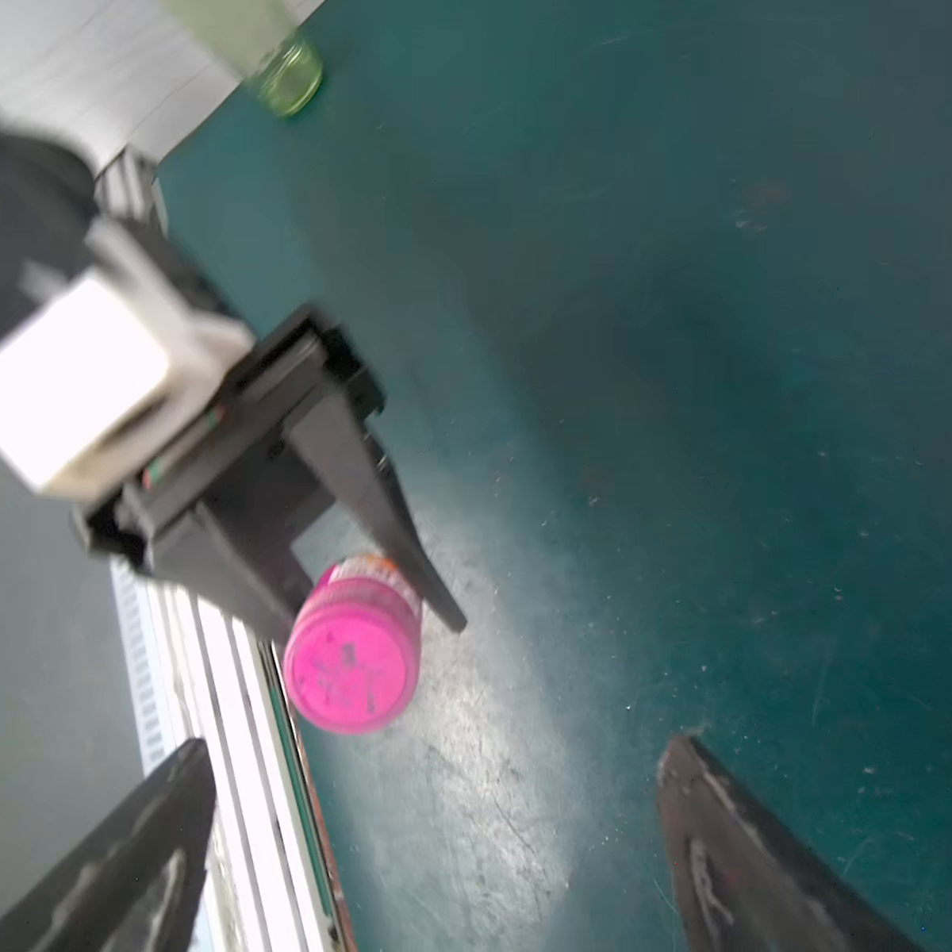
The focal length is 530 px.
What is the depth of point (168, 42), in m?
0.508
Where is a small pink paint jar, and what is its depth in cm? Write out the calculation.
Location: (356, 636)
Endpoints: (289, 641), (419, 647)
Size in the image = sqrt((419 - 289)^2 + (647 - 641)^2) = 130 px
Actual size: about 3.2 cm
Depth = focal length * actual size / size in the image = 530 * 3.2 / 130 = 13.0 cm
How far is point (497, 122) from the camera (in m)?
0.413
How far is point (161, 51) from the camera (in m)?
0.513
